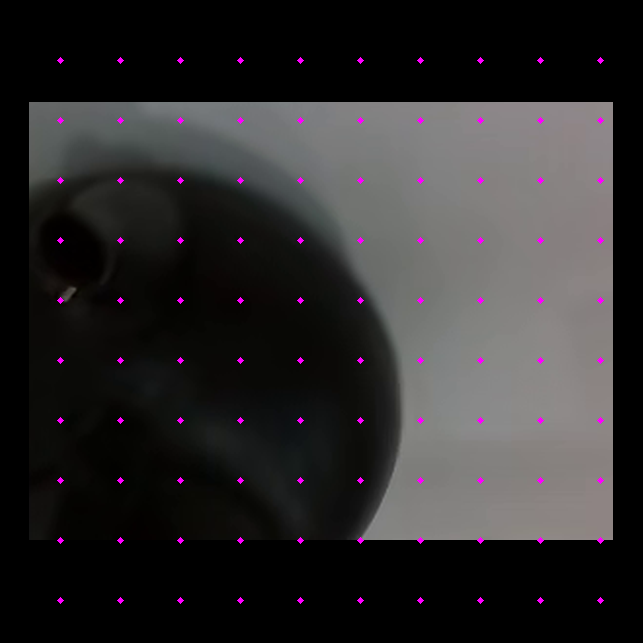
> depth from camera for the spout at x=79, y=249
20.1 cm
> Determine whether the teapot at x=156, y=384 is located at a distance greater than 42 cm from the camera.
no
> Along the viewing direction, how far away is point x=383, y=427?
28.0 cm
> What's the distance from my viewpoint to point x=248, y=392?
25.1 cm
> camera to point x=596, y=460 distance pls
38.9 cm
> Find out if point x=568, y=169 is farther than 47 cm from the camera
no
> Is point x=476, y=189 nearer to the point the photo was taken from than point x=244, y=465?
no
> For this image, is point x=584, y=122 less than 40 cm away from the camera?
yes
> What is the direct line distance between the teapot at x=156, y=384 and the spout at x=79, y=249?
4.8 cm
